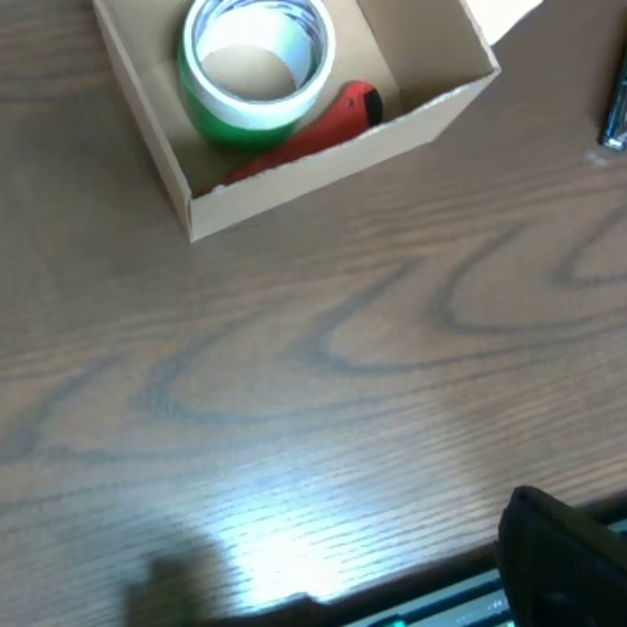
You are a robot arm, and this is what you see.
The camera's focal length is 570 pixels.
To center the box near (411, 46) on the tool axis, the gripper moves 0.118 meters right and 0.068 meters up.
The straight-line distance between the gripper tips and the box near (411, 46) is 0.375 meters.
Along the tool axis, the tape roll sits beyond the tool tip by 0.339 meters.
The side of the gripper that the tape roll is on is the right.
